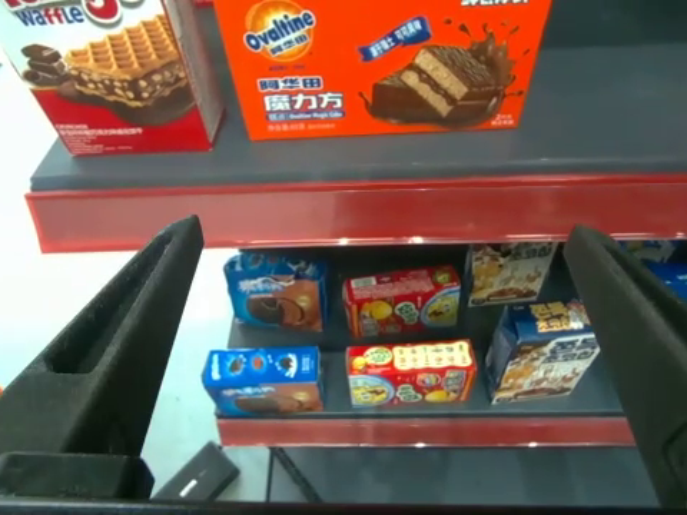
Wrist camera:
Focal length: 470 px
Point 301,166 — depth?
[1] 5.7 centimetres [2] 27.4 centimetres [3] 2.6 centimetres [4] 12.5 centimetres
[2]
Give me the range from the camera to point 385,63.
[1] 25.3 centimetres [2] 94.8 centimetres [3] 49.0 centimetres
[1]
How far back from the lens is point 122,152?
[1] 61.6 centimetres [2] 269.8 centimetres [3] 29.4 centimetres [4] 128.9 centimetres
[3]
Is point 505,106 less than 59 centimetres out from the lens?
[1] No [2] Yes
[2]
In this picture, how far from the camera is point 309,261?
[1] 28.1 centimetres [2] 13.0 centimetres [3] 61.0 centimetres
[3]
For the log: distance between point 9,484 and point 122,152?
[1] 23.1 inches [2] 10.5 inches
[2]
